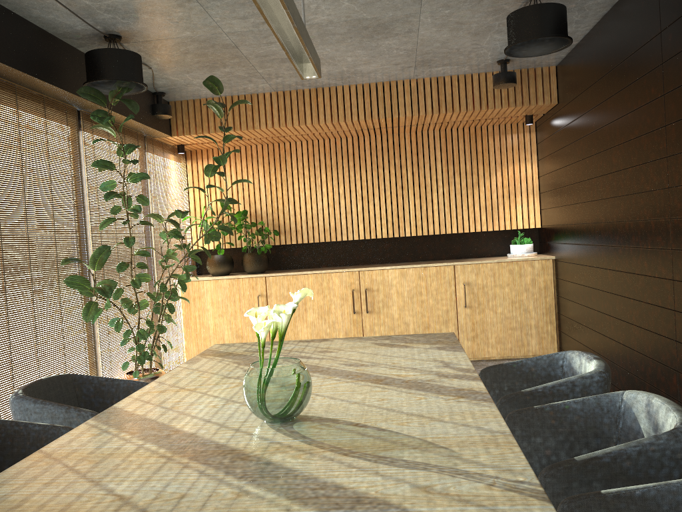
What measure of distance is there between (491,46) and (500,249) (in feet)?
10.4

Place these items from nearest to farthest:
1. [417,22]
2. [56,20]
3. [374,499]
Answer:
[374,499] → [56,20] → [417,22]

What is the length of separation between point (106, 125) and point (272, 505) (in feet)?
14.1

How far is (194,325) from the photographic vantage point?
7.89m

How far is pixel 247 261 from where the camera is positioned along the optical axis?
26.0ft

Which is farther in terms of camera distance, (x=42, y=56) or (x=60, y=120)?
(x=60, y=120)

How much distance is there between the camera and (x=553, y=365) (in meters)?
3.51

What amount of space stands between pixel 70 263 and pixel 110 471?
10.9ft

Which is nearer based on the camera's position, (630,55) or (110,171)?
(630,55)

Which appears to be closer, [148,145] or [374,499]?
[374,499]

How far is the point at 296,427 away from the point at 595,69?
187 inches

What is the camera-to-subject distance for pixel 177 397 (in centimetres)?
299

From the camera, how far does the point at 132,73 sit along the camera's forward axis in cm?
487

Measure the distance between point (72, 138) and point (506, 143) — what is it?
17.8 ft

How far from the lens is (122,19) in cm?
462

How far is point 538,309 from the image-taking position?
24.5 ft

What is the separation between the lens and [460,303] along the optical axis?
7.55 metres

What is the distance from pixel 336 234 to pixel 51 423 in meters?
5.61

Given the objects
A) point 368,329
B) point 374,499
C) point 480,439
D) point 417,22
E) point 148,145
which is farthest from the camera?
point 368,329

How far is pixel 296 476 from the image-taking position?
1882 millimetres

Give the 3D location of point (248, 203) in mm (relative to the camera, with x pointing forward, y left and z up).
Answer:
(8381, 1318, 742)

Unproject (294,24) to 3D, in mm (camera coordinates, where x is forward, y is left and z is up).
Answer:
(3301, 262, 1293)

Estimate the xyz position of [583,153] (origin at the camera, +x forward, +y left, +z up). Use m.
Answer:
(6.06, -2.48, 1.06)
